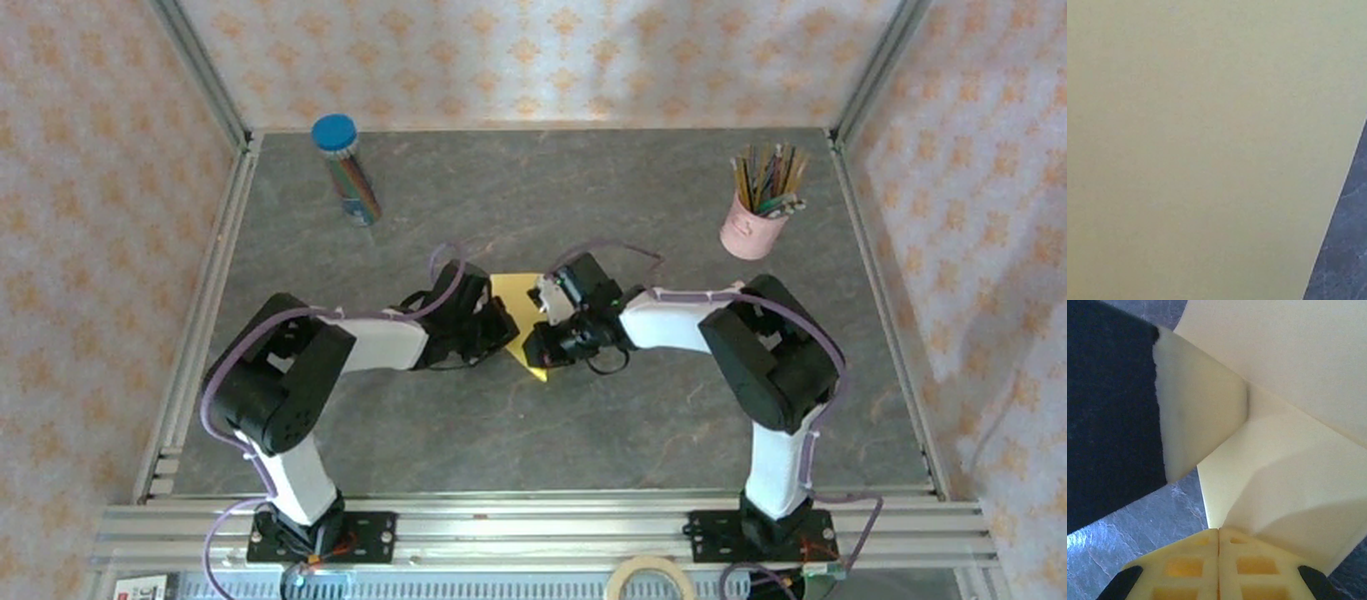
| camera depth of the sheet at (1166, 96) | 8.7 cm. |
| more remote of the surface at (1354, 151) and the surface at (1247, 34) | The surface at (1354, 151). |
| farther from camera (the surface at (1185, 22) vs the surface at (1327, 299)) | The surface at (1327, 299). |
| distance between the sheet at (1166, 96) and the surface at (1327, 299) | 8.6 cm. |
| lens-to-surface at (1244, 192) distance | 10.9 cm. |
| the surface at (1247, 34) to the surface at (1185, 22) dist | 1.6 cm. |
